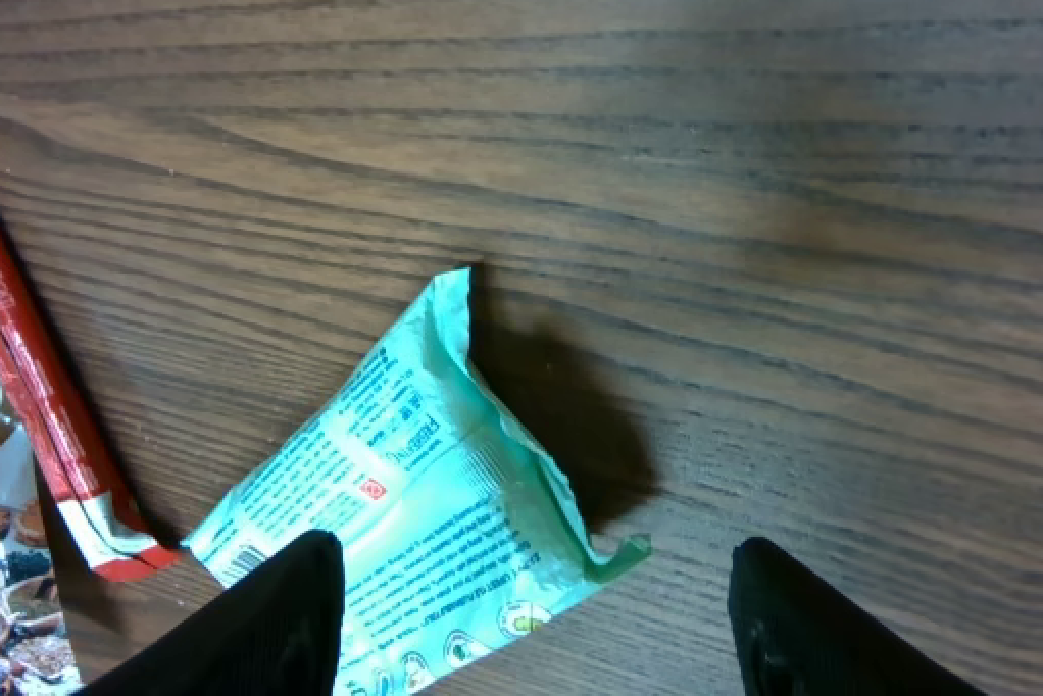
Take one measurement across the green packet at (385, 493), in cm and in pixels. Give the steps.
Real span ~ 6.6 cm
Edges: (326, 405), (489, 650)
Span in the image = sqrt((489 - 326)**2 + (650 - 405)**2) = 294 px
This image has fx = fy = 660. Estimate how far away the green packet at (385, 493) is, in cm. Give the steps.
Depth = focal length * real span / span in the image = 660 * 6.6 / 294 = 14.8 cm
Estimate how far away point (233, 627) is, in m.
0.07
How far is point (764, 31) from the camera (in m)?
0.12
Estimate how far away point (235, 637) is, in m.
0.07
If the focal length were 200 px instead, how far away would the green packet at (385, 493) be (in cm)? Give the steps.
Depth = focal length * real span / span in the image = 200 * 6.6 / 294 = 4.5 cm
